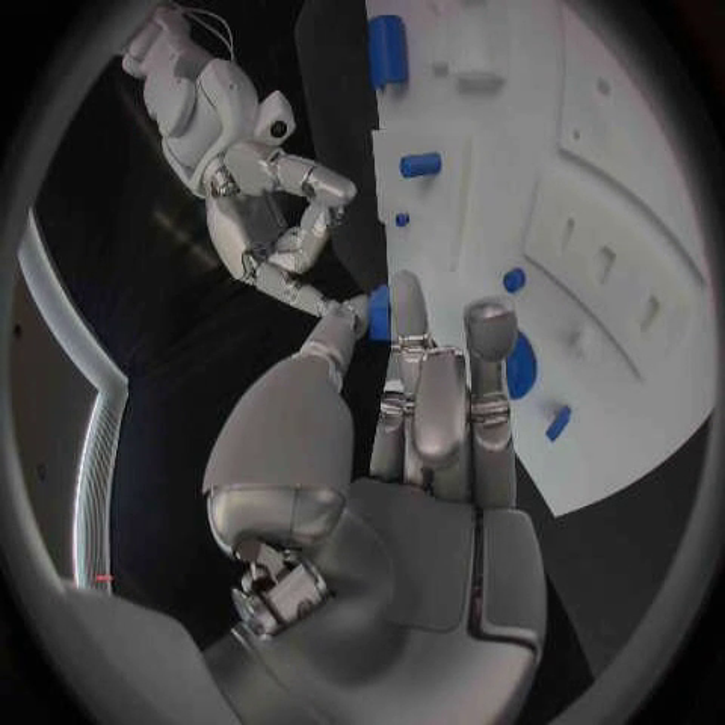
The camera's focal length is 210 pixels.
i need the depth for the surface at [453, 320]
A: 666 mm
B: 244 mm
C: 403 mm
B
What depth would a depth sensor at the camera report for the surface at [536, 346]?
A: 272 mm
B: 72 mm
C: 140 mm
C
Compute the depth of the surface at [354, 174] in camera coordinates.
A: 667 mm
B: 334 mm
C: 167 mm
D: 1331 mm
B
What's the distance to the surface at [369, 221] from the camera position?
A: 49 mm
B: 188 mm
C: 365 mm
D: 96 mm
C
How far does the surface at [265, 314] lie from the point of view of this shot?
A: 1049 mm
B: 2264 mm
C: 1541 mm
A
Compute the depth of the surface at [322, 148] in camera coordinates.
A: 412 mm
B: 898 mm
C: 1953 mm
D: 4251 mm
A
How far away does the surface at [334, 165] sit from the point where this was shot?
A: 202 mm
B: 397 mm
B
